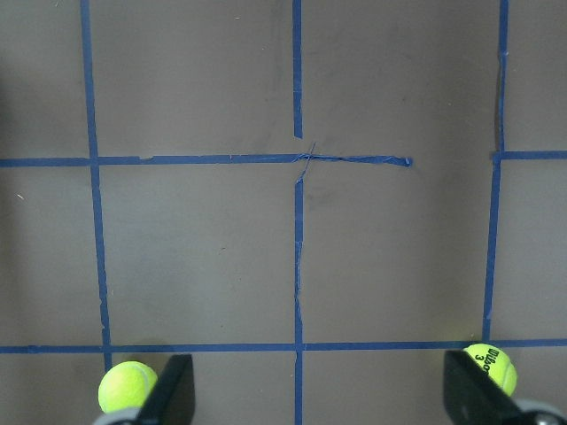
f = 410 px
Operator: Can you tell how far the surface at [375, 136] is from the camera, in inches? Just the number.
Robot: 19
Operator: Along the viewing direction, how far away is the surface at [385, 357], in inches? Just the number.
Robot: 21
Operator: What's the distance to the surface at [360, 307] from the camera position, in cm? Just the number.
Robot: 52
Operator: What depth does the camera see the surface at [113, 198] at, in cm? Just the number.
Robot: 50
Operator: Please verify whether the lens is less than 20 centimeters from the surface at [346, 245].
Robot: No.
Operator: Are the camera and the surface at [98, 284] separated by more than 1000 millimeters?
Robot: No.
